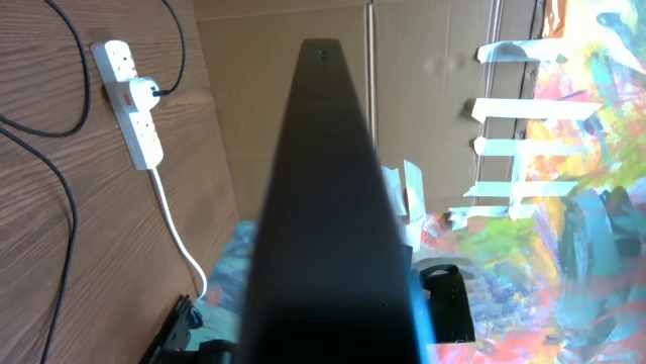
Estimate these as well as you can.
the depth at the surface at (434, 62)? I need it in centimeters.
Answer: Somewhere near 85.6 centimeters.
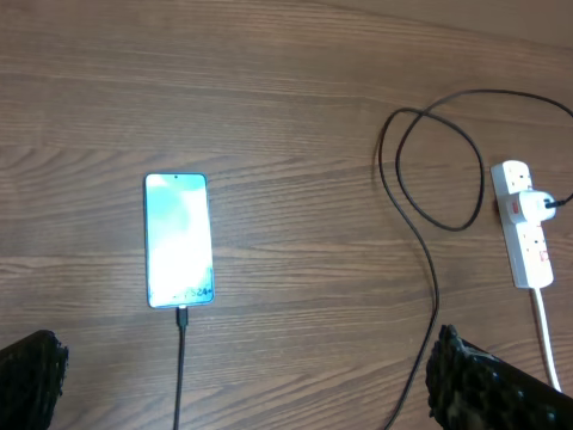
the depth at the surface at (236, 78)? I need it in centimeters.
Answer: Somewhere near 53.1 centimeters.
